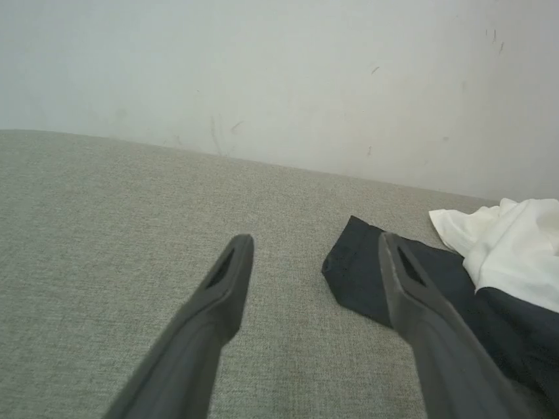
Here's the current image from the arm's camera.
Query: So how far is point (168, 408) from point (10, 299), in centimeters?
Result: Straight line: 19.9 centimeters.
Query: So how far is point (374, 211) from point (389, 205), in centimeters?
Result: Straight line: 3.0 centimeters.
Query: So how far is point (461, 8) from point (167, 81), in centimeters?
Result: Straight line: 44.5 centimeters.
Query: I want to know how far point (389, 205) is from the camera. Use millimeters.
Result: It's roughly 351 millimeters from the lens.
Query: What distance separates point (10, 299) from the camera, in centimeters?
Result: Approximately 20.5 centimeters.
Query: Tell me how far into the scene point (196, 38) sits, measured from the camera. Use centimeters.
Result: Roughly 47.6 centimeters from the viewpoint.
